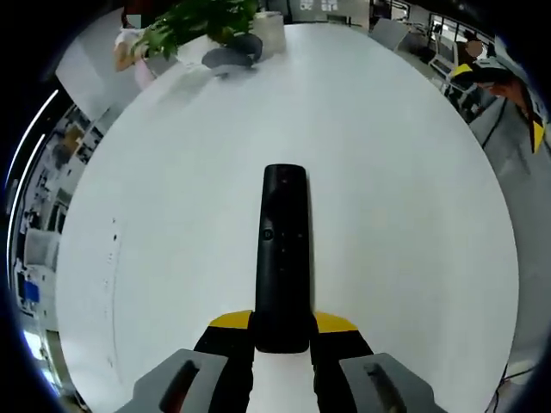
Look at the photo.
Quick check: the long black remote near [281, 318] wider than 6cm? Return JSON.
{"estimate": false}
What is the distance between the camera and the long black remote near [281, 318] in centimetres? Return JSON.
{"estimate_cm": 10.2}
